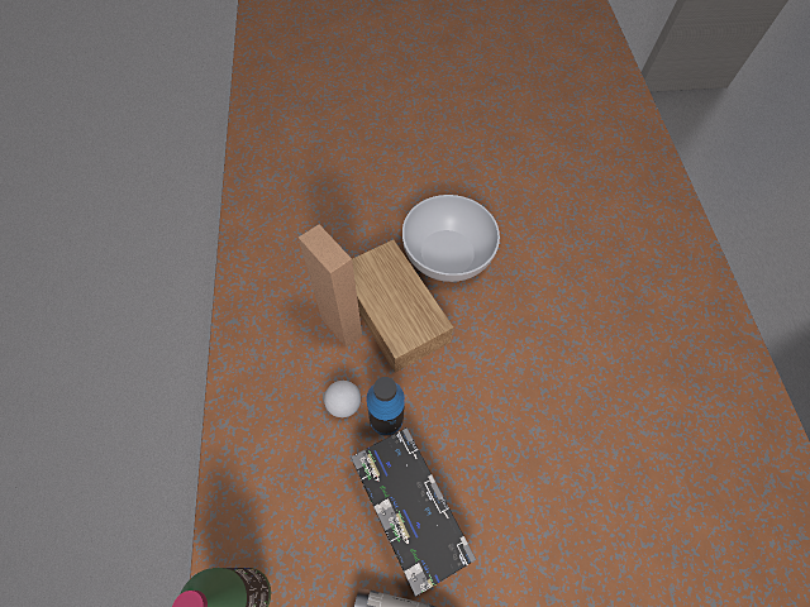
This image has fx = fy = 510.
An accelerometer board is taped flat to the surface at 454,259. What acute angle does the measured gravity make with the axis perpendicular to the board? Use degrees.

0

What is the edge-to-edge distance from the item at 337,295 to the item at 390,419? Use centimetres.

11.1

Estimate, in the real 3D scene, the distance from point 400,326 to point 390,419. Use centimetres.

15.9

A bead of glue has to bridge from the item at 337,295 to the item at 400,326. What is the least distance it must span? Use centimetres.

1.6

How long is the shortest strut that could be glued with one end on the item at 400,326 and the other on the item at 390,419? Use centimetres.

5.0

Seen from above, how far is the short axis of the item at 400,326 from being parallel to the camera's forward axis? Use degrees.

60

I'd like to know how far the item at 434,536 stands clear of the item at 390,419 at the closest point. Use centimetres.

1.4

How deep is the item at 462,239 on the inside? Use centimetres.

6.0

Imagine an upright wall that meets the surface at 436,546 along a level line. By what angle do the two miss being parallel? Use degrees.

90

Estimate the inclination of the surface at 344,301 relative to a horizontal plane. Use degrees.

90

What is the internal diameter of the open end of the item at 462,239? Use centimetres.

16.4

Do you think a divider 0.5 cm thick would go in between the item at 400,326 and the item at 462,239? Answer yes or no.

Yes

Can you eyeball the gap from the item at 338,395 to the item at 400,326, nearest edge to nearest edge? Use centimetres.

6.8

